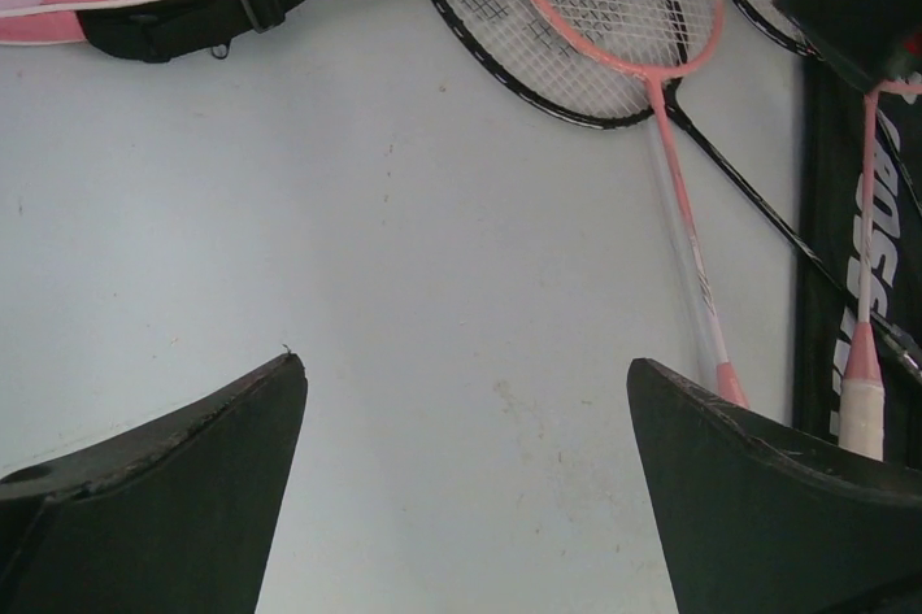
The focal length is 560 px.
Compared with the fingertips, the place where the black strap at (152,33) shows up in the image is higher.
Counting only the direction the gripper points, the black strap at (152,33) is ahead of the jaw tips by 19.9 centimetres.
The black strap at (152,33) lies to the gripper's left.
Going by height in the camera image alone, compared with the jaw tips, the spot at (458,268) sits higher.
